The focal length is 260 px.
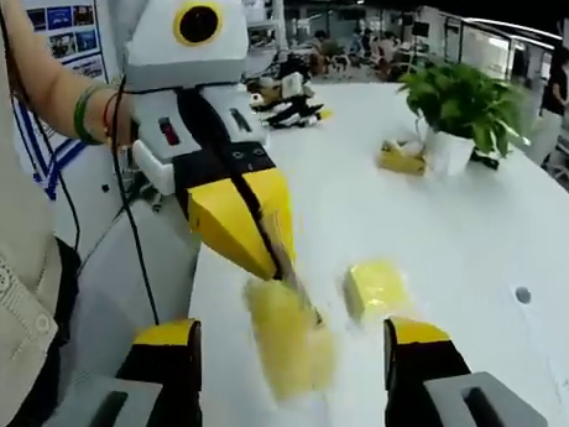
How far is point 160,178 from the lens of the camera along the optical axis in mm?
115

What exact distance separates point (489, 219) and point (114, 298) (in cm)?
76.1

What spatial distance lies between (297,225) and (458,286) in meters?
0.340

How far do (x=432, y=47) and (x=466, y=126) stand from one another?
5747 millimetres

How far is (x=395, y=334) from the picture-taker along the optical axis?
0.091 metres

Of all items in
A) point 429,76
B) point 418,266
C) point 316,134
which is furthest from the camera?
point 316,134

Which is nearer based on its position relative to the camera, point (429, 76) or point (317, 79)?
point (429, 76)

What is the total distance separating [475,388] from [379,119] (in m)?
1.113

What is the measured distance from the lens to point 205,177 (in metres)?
0.114

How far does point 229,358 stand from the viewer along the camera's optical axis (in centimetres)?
33.1

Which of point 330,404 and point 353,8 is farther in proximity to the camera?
point 353,8

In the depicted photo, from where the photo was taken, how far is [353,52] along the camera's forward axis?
4.796 metres

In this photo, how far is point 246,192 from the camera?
0.119 meters

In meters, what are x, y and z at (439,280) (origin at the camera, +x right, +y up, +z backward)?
(0.271, -0.119, -0.390)

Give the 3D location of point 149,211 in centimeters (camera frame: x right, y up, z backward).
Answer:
(-24.0, 0.3, -41.9)

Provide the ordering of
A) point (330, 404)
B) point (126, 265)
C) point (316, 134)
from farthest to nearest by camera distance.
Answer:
1. point (316, 134)
2. point (126, 265)
3. point (330, 404)

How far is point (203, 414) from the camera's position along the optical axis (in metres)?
0.263

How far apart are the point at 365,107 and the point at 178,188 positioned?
4.047ft

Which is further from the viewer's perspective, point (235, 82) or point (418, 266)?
point (418, 266)

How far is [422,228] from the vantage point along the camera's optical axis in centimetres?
49.5

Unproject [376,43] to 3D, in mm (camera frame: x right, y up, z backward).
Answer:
(1943, 3615, -4470)

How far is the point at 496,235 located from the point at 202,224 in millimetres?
609

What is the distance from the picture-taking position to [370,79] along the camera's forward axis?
4.700 metres
